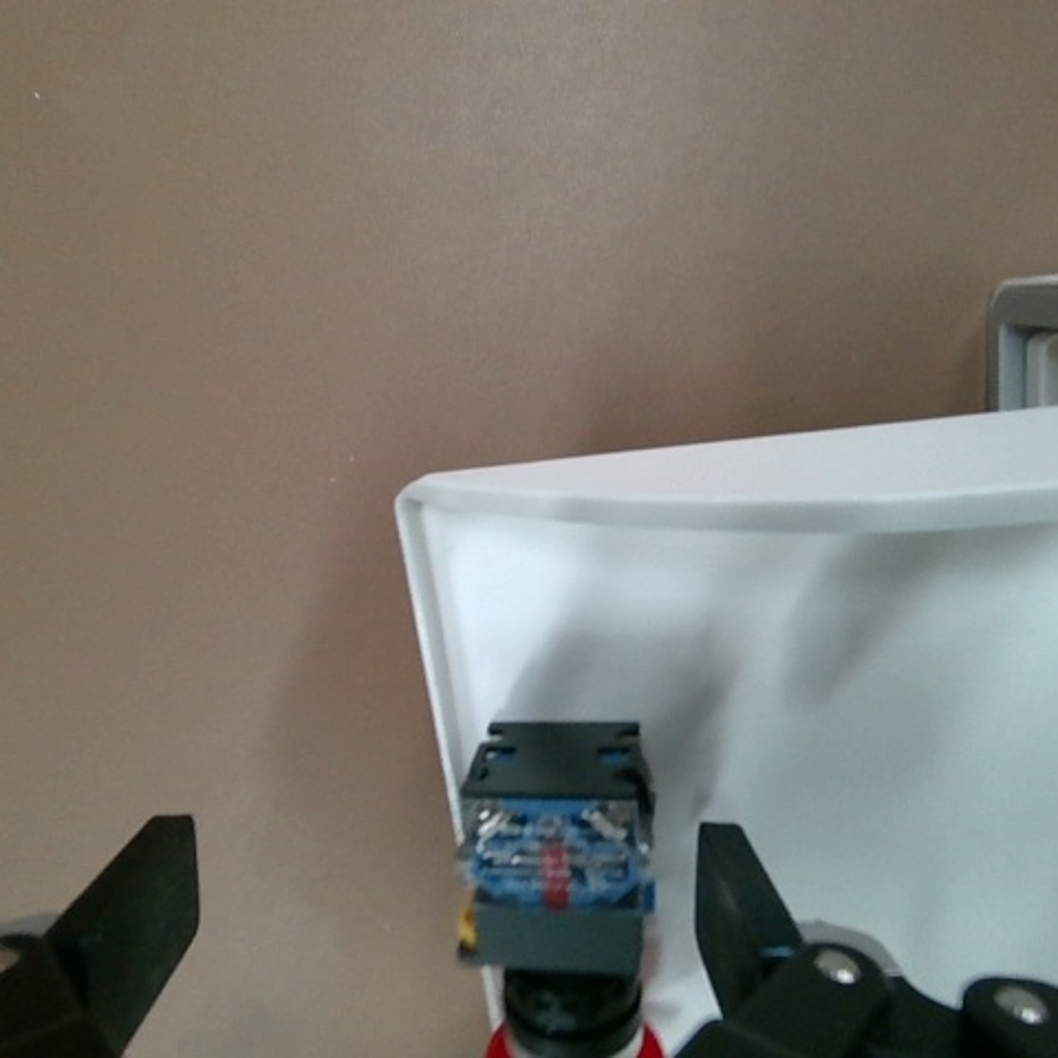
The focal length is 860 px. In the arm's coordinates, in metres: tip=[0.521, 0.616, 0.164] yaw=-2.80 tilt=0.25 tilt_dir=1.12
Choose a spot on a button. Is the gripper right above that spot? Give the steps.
Button: at (560, 858)
Going straight down, the gripper lands at: (459, 829)
Offset right in the image ≈ 0.021 m
Offset up in the image ≈ -0.002 m
Image right, in the arm's axes = (cos(yaw), sin(yaw)) = (cos(-2.80), sin(-2.80)) = (-0.942, -0.335)
Image up, in the arm's axes = (-sin(yaw), cos(yaw)) = (0.335, -0.942)
Move = offset right × image right + offset up × image up = 0.021 × (-0.942, -0.335) + (-0.002) × (0.335, -0.942) = (-0.020, -0.005) m
Goal = tip + move = (0.521, 0.616) + (-0.020, -0.005) = (0.501, 0.611) m
Length of the move = √((-0.020)² + (-0.005)²) = 0.021 m
Lined up (within 0.02 m)? 0.021 ≥ 0.02, so no
